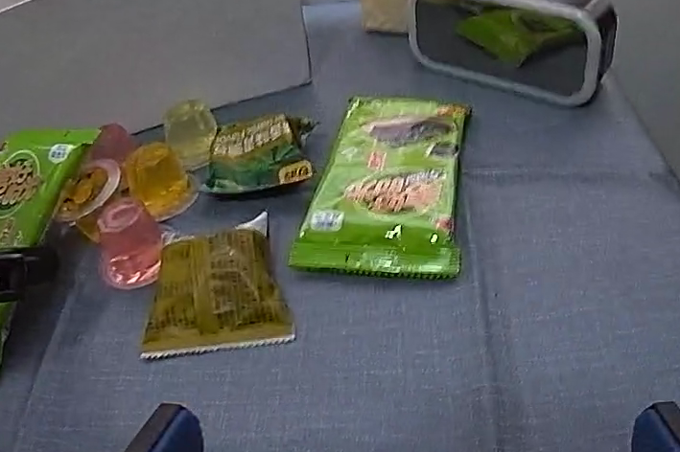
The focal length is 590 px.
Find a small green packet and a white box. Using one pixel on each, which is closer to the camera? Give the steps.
Small green packet: at (382, 207), depth ~ 28.7 cm
White box: at (169, 4), depth ~ 33.3 cm
Comparison: 28.7 < 33.3
Closer: small green packet
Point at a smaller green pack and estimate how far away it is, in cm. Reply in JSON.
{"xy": [254, 155], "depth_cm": 32.3}
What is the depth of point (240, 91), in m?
0.395
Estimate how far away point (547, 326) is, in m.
0.252
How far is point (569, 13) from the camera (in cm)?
33.2
